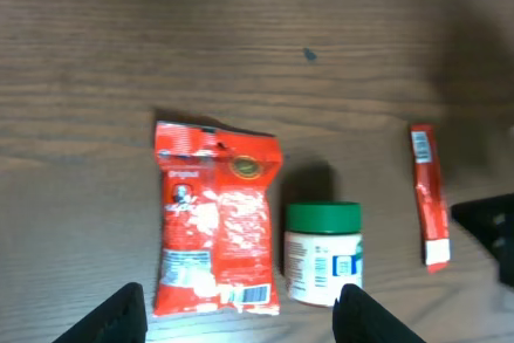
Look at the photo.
If a vertical line is drawn on the image halfway between the barcode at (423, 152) and the thin red crinkly packet at (219, 164), is the thin red crinkly packet at (219, 164) to its right or left? -> left
Which horizontal direction in the camera image points from the thin red crinkly packet at (219, 164) toward the barcode: left or right? -> right
